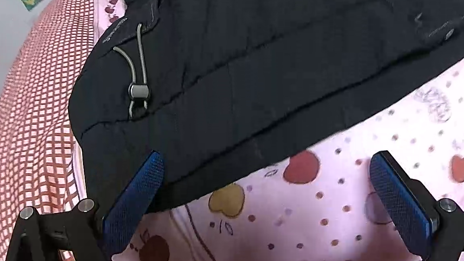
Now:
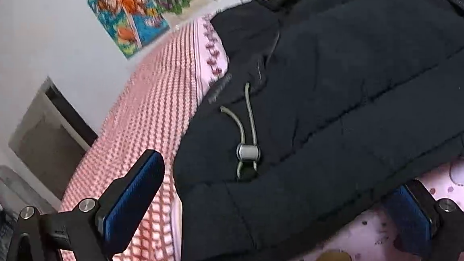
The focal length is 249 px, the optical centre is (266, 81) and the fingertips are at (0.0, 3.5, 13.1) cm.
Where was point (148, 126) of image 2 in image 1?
[48, 78]
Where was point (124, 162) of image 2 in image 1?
[26, 117]
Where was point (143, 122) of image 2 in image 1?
[42, 74]
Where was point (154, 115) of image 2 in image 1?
[52, 66]
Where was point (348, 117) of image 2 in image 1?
[234, 63]
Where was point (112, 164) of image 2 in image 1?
[15, 122]
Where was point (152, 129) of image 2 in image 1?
[51, 80]
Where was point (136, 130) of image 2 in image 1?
[36, 83]
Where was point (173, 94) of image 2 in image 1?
[71, 43]
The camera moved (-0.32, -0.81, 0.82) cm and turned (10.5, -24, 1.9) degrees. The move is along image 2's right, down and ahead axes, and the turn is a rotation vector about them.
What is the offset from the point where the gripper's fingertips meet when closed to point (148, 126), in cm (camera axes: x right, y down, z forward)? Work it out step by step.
Same point in image 1: (48, 78)
Lens distortion: too large to triangulate
Estimated depth ≈ 30.2 cm
Right of the camera ≈ -15.7 cm
Down from the camera ≈ 6.0 cm
Offset = (right, down, depth) - fingertips = (-15.7, 6.0, 30.2) - (0.0, 3.5, 13.1) = (-15.7, 2.5, 17.1) cm
Would closing now pinch that exact spot? no
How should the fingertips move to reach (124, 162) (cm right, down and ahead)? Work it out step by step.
Same point in image 1: (26, 117)
Lens distortion: too large to triangulate
Estimated depth ≈ 25.1 cm
Right of the camera ≈ -17.0 cm
Down from the camera ≈ 9.6 cm
Offset = (right, down, depth) - fingertips = (-17.0, 9.6, 25.1) - (0.0, 3.5, 13.1) = (-17.0, 6.1, 12.0) cm
Would closing now pinch that exact spot? no
